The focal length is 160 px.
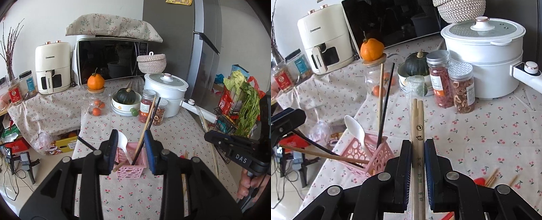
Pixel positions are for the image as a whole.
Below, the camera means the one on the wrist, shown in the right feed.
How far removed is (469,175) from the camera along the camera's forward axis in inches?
11.08

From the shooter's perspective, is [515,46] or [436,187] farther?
[515,46]

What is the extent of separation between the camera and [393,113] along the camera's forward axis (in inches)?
19.12

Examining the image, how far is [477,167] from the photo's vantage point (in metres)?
0.287

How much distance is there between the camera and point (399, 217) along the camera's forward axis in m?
0.255

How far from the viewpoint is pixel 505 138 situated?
309 mm

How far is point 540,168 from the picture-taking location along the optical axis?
0.738 feet

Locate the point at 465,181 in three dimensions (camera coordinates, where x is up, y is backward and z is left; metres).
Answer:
(-0.037, -0.074, -0.029)

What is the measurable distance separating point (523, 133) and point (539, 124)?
55mm

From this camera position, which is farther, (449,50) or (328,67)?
(328,67)

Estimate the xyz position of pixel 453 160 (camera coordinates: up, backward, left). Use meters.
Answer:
(-0.105, -0.319, -0.096)

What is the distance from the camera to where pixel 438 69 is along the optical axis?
1.226ft

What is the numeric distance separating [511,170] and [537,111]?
18.7cm

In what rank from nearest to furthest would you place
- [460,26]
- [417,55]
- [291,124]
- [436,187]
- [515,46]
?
[436,187], [291,124], [515,46], [460,26], [417,55]

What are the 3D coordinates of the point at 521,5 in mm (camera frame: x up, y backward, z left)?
(379, -399, -411)

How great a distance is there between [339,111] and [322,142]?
173mm

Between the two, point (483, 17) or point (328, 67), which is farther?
point (328, 67)

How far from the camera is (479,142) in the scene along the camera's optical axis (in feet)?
1.074

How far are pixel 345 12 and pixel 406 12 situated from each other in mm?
231

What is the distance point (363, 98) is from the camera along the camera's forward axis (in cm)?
74.8

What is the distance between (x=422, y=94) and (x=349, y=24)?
38.8 cm

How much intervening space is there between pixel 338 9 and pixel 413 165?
0.721 m

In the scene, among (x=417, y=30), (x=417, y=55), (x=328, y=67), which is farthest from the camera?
(x=328, y=67)
